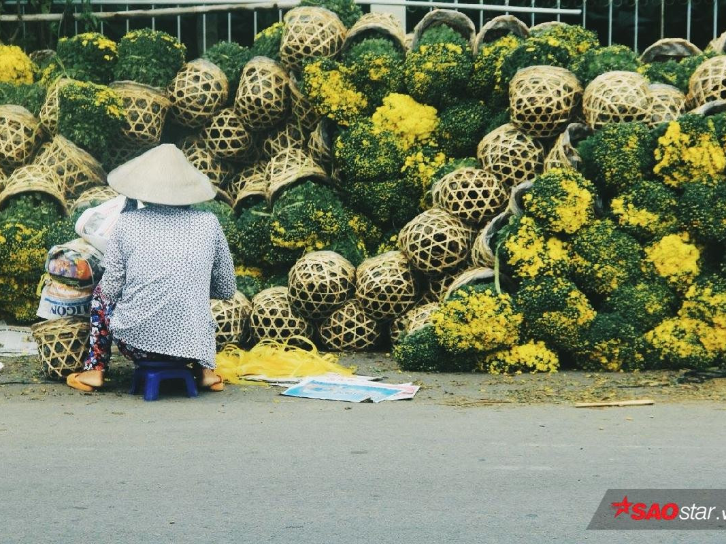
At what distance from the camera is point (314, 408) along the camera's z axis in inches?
450

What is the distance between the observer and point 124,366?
13.9m

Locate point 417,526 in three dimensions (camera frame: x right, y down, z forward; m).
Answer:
(0.20, 0.93, 7.59)

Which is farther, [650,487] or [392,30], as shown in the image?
[392,30]

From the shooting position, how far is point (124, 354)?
12040 mm

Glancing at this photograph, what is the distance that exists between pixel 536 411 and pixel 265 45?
281 inches

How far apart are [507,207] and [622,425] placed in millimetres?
4653

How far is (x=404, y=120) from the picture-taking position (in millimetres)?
16361

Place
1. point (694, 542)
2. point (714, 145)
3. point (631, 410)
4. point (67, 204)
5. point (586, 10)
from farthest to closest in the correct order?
point (586, 10) → point (67, 204) → point (714, 145) → point (631, 410) → point (694, 542)

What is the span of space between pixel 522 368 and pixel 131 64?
5.42 metres

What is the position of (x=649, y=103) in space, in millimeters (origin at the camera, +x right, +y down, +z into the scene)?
(2025, -1195, 14660)

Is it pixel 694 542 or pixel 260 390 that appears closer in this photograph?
pixel 694 542

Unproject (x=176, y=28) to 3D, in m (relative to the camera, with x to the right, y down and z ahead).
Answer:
(-1.82, -2.38, 20.27)

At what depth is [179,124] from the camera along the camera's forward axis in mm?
17507

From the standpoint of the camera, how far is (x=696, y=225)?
13535 millimetres

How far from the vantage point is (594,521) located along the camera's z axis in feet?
25.2

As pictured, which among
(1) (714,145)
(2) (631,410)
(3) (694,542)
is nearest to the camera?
(3) (694,542)

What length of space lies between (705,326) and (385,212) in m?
3.55

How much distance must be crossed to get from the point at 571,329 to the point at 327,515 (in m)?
5.66

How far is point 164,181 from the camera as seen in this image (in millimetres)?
11853

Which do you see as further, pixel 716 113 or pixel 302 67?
pixel 302 67

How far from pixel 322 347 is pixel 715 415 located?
4937 mm

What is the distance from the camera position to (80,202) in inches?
621
